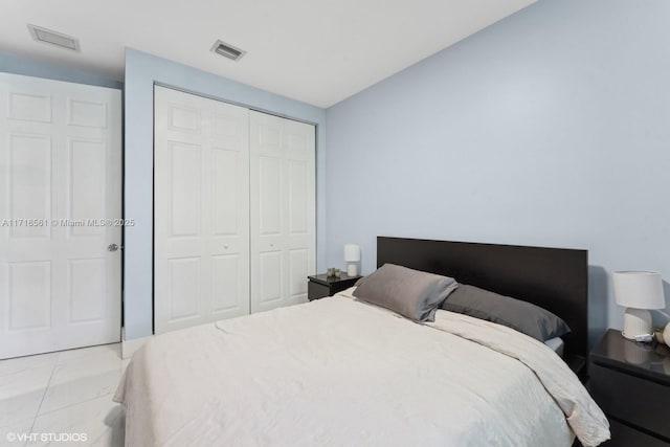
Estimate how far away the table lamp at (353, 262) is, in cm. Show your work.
Edge pixels: (351, 243), (351, 277)
Actual size ≈ 36.4 cm
Apparent size = 277 - 243 = 34 px
Focal length ≈ 290 px
Depth = focal length * actual size / apparent size = 290 * 36.4 / 34 = 310.5 cm
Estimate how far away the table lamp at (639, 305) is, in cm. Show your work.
Edge pixels: (638, 271), (638, 341)
Actual size ≈ 34.1 cm
Apparent size = 341 - 271 = 70 px
Depth = focal length * actual size / apparent size = 290 * 34.1 / 70 = 141.3 cm
